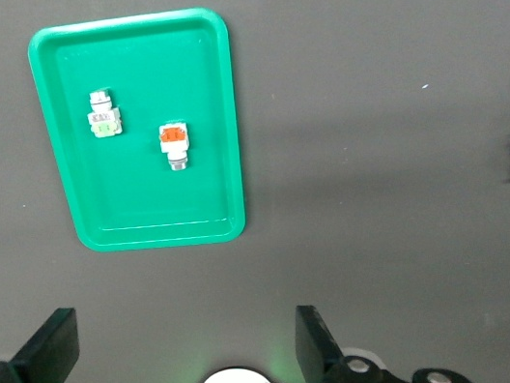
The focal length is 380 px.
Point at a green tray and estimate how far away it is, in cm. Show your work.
Position in the image: (152, 205)
Edges: (125, 17), (153, 247)
Apparent span = √((153 - 125)² + (247 - 17)²) = 232 px
True span ≈ 33.3 cm
Depth = focal length × true span / apparent span = 380 × 33.3 / 232 = 54.5 cm
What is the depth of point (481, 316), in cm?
65.2
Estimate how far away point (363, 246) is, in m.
0.609
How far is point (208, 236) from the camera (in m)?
0.584
